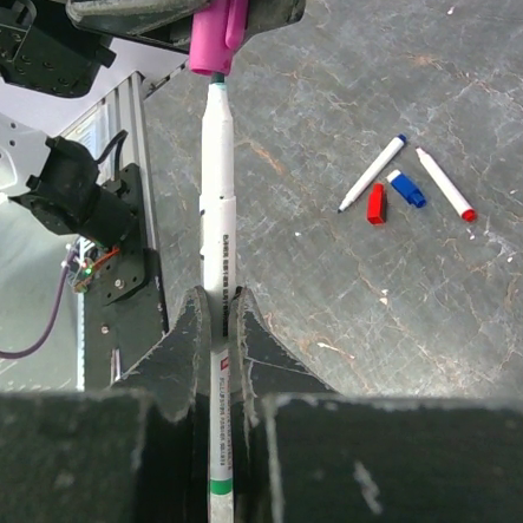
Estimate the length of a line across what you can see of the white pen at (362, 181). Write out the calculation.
Actual span ≈ 8.6 cm
Endpoints: (337, 211), (403, 136)
Apparent span = √((403 - 337)² + (211 - 136)²) = 100 px
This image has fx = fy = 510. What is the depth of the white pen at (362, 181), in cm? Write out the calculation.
Distance = focal length × actual span / apparent span = 510 × 8.6 / 100 = 43.9 cm
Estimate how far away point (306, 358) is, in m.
0.409
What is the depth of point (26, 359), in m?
0.640
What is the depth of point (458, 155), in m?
0.407
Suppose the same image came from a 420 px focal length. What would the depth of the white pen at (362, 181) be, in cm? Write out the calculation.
Distance = focal length × actual span / apparent span = 420 × 8.6 / 100 = 36.1 cm
